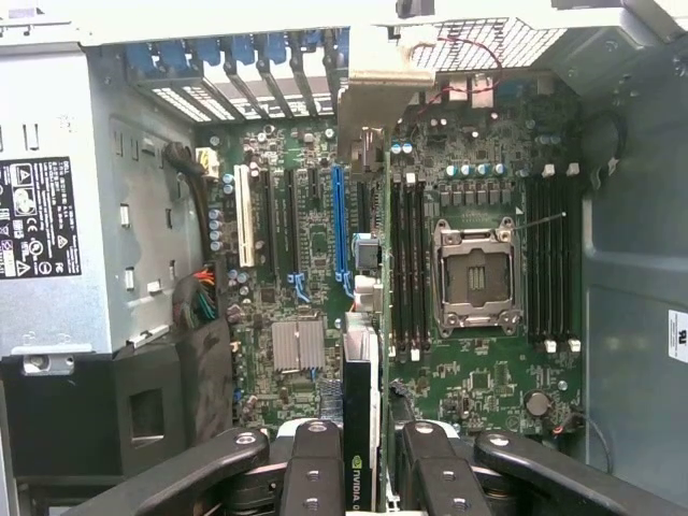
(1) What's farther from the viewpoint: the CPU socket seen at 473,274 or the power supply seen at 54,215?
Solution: The CPU socket
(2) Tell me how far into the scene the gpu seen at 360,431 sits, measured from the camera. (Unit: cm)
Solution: 12.0 centimeters
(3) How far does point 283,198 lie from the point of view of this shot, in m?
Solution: 0.368 meters
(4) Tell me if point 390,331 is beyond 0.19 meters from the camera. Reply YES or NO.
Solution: YES
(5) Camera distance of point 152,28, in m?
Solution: 0.215 meters
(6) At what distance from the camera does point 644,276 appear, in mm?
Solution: 286 millimeters
